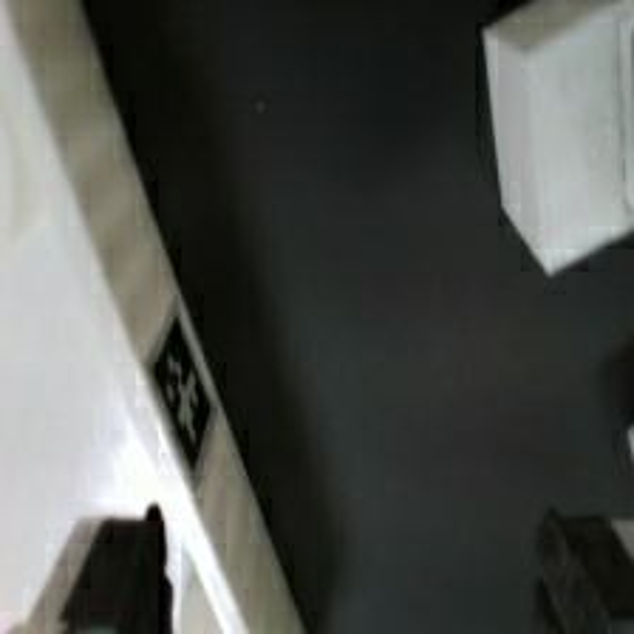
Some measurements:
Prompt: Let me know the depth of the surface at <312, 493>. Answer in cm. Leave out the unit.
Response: 15.5

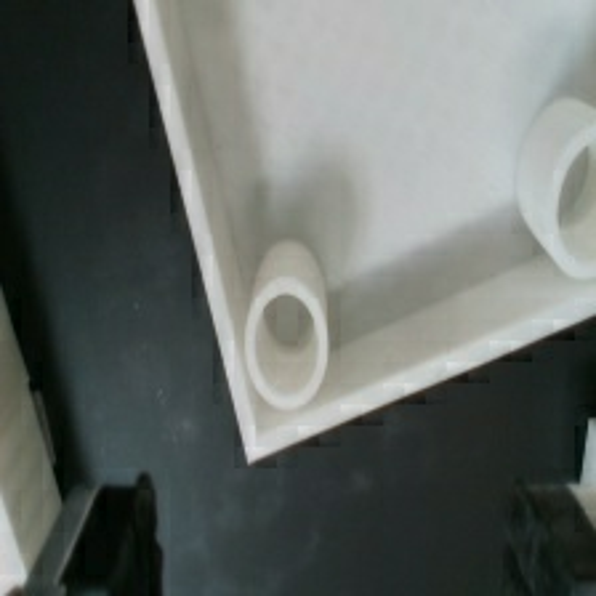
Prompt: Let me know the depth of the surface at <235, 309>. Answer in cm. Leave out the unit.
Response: 16.5

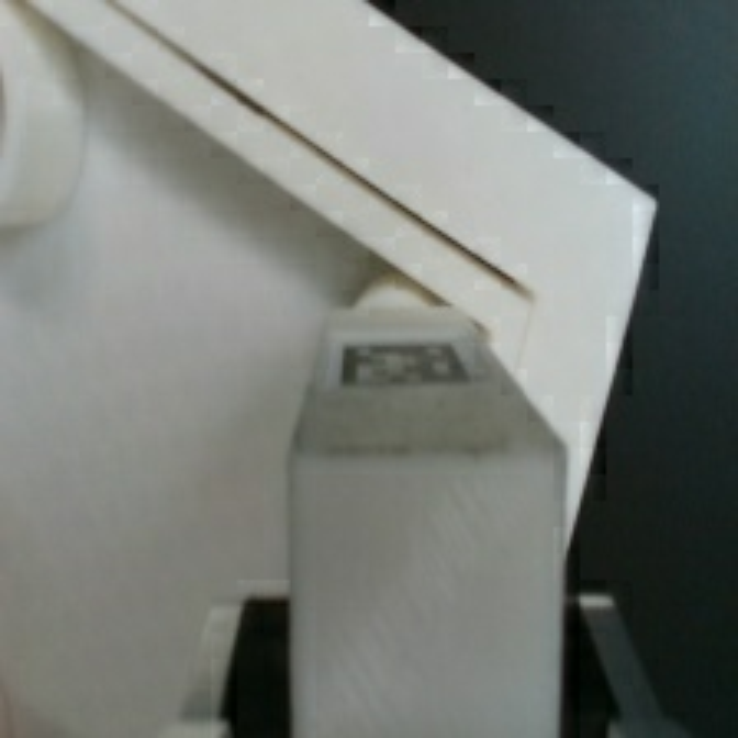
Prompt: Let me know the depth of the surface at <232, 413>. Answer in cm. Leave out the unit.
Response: 15.8

